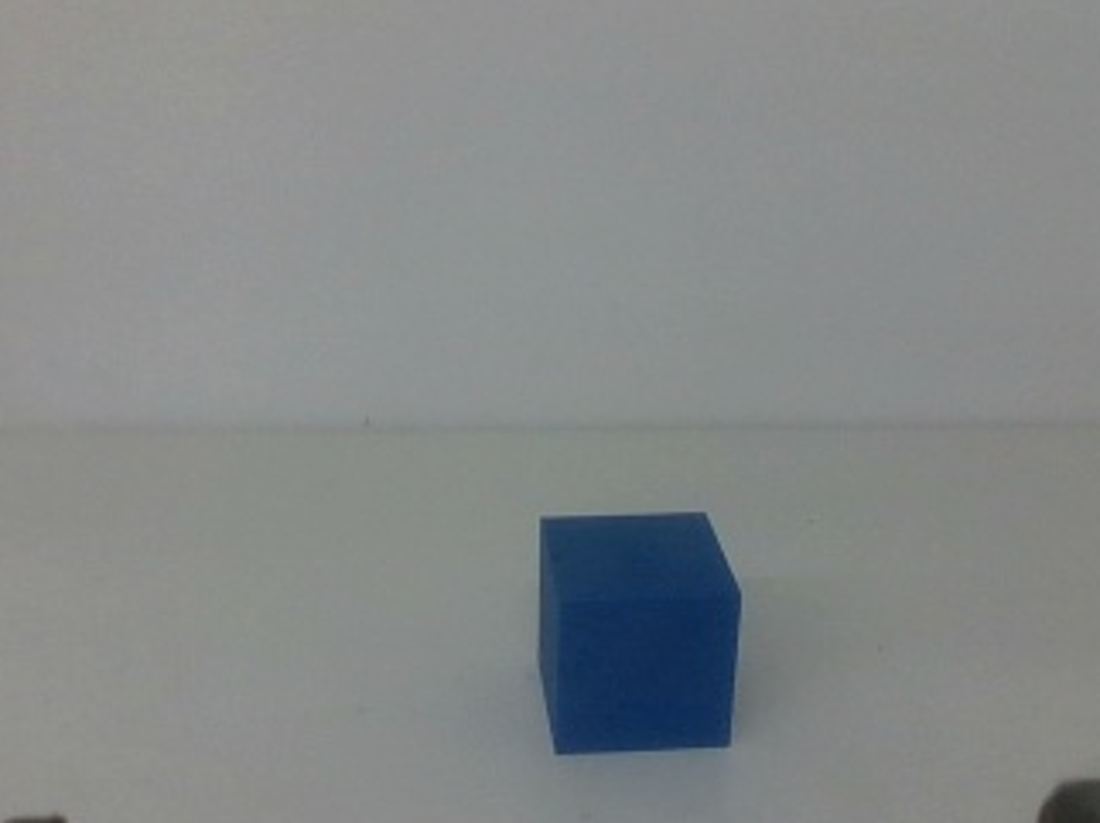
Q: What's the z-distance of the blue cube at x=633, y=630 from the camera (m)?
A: 0.42
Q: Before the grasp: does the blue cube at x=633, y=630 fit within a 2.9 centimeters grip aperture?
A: no
